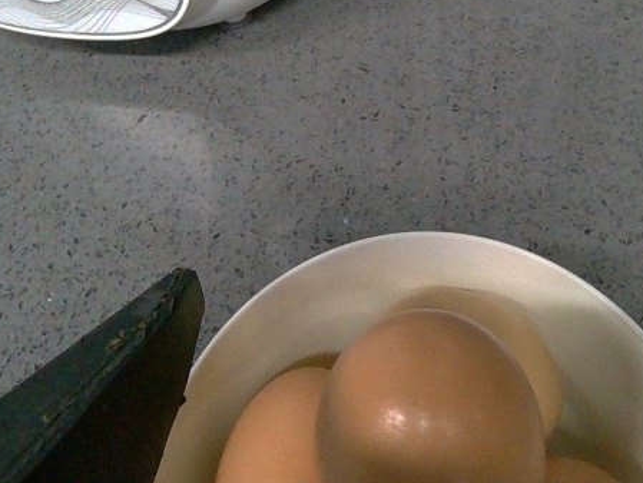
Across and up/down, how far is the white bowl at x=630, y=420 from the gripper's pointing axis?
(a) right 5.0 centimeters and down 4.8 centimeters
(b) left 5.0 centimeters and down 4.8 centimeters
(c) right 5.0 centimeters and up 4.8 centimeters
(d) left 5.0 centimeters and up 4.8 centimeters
a
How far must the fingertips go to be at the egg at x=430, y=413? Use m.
0.021 meters
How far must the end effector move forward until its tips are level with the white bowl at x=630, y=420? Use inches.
0.3 inches
